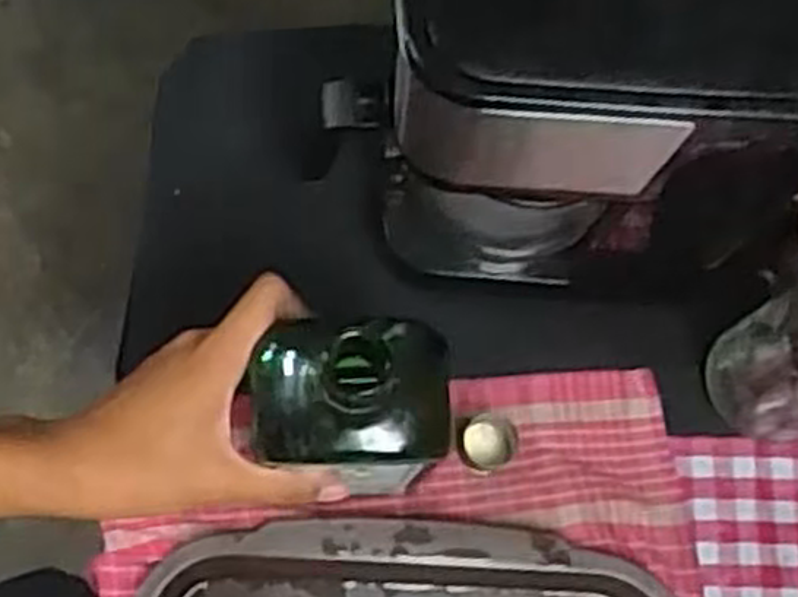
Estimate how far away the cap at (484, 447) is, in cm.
63.8
